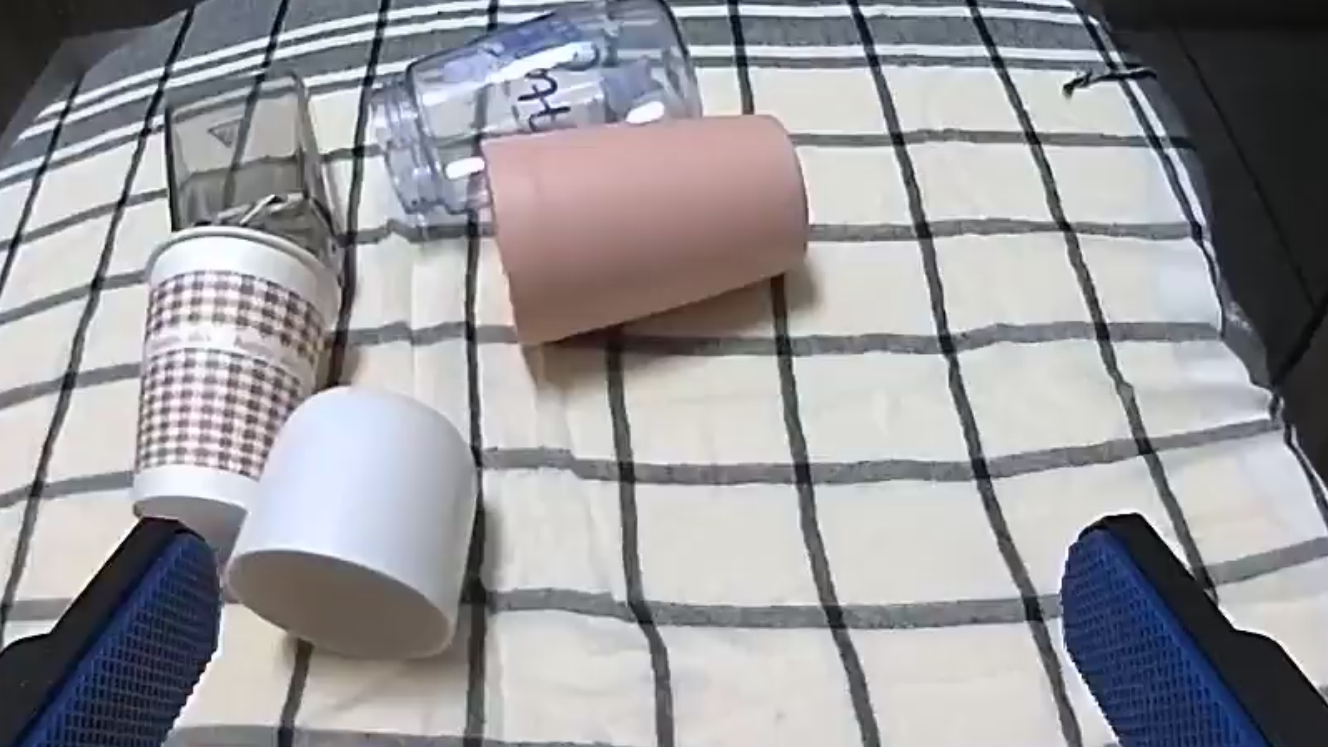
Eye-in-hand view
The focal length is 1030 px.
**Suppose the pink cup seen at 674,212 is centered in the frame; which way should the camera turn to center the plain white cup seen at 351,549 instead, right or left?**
Left

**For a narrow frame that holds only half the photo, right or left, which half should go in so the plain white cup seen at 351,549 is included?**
Left

